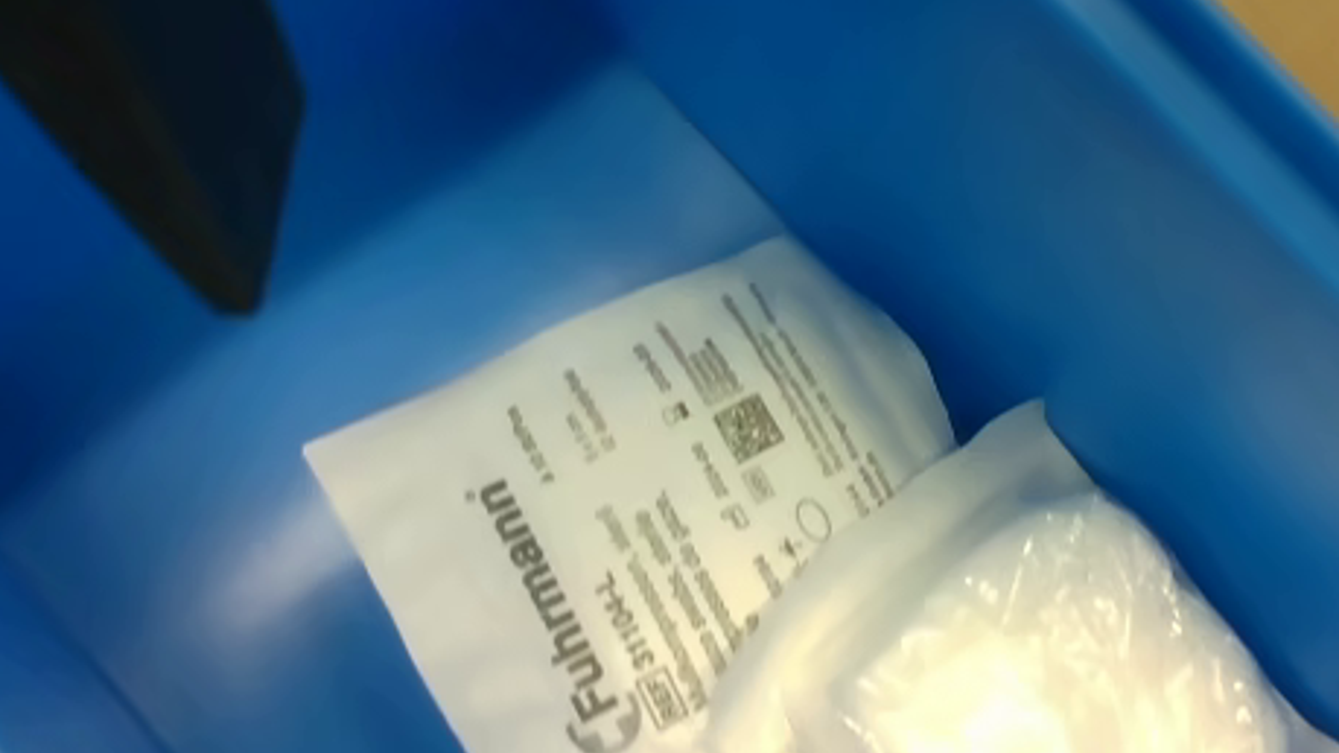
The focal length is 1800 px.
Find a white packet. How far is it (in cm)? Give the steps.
Location: (576, 526)
Opposite edges: (418, 669), (937, 398)
Size in the image = √((937 − 418)² + (669 − 398)²) = 585 px
Actual size ≈ 8.4 cm
Distance = focal length × actual size / size in the image = 1800 × 8.4 / 585 = 25.8 cm
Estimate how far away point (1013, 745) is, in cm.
25.6
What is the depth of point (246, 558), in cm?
28.0
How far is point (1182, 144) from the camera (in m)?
0.200
